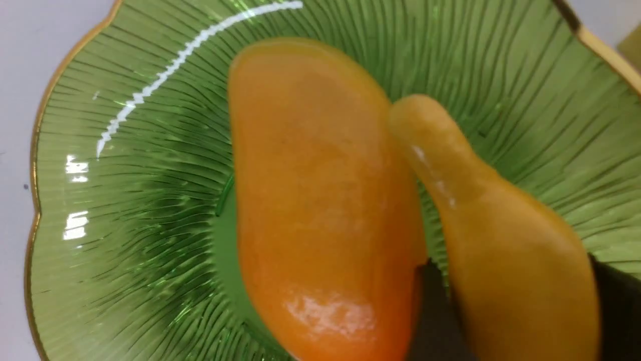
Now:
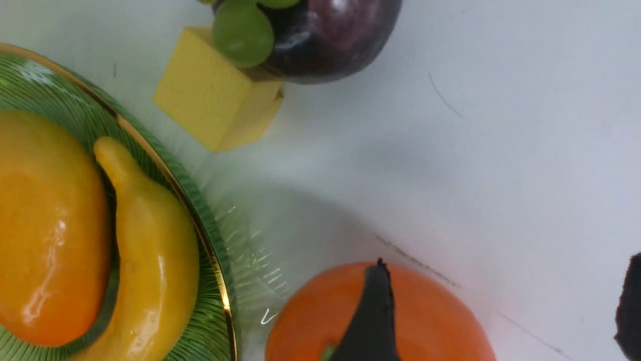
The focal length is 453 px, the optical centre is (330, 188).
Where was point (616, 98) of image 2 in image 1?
out of view
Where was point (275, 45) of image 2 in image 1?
out of view
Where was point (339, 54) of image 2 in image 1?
out of view
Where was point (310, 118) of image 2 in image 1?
out of view
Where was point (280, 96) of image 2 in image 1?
out of view
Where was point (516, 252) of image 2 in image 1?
out of view
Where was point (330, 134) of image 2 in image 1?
out of view
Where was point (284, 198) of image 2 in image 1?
out of view
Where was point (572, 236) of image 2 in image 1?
out of view
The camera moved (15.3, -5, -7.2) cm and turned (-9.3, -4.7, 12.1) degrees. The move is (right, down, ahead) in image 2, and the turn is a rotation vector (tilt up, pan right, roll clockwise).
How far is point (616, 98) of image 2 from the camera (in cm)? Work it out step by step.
Same point in image 1: out of view, so can't triangulate
Depth by eye: about 15.3 cm
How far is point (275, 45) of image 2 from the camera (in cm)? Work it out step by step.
Same point in image 1: out of view, so can't triangulate
Depth by eye: about 13.9 cm
